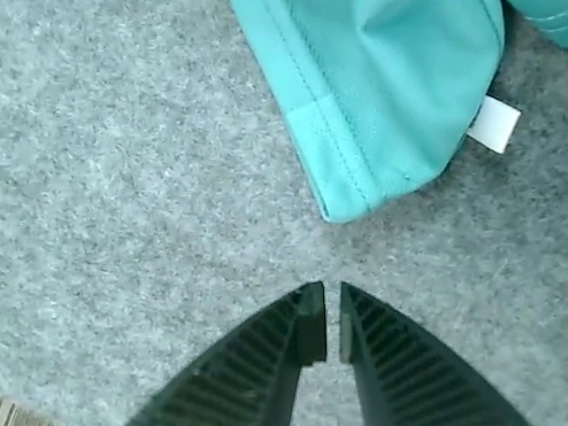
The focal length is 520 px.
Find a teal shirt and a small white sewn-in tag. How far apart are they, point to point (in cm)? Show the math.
Teal shirt: at (374, 29), depth ≈ 15.0 cm
Small white sewn-in tag: at (497, 118), depth ≈ 15.4 cm
Offset across the image ≈ 4.4 cm
Depth offset = 15.4 - 15.0 = 0.4 cm
Total distance = √(offset across the image² + depth offset²) = √(4.4² + 0.4²) = 4.4 cm
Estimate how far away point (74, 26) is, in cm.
17.9
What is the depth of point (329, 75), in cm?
16.6
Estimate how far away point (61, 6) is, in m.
0.178
